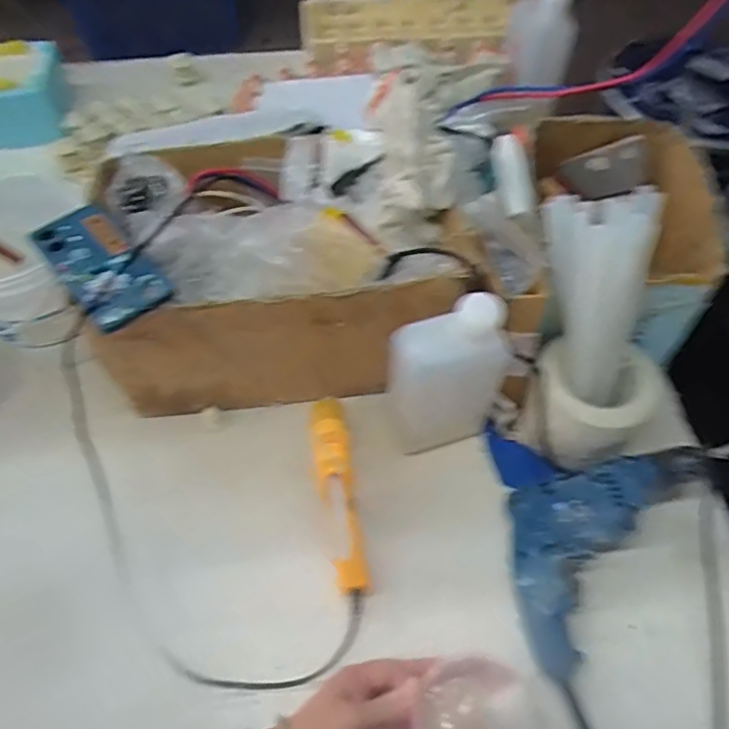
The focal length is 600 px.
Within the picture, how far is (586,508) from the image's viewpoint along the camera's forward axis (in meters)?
0.587

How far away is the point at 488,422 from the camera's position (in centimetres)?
68.3

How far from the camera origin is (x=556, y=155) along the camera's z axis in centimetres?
75.5

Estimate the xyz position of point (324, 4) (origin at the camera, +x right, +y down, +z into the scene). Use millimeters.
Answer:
(-73, -663, 1105)

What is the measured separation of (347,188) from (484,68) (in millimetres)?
369

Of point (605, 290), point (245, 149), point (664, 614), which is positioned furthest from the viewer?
point (245, 149)

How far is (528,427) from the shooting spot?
671 millimetres

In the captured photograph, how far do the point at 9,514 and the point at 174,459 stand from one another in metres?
0.191

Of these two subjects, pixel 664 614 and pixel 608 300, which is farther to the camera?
pixel 664 614

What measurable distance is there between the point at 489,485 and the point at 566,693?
209 millimetres

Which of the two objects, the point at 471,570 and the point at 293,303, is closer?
the point at 293,303

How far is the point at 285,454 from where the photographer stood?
0.667 meters

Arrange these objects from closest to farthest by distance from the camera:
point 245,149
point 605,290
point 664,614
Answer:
point 605,290
point 664,614
point 245,149

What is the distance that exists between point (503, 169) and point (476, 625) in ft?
1.597

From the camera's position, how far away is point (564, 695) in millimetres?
531

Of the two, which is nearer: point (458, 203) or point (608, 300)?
point (608, 300)

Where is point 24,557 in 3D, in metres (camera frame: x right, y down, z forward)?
(-0.384, 0.218, 0.678)

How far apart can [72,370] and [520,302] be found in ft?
1.784

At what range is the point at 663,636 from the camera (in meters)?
0.586

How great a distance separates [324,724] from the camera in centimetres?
45.8

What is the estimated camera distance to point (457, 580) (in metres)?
0.611

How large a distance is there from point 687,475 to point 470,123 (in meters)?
0.577

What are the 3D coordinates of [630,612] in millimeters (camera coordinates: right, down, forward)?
(265, 247, 600)
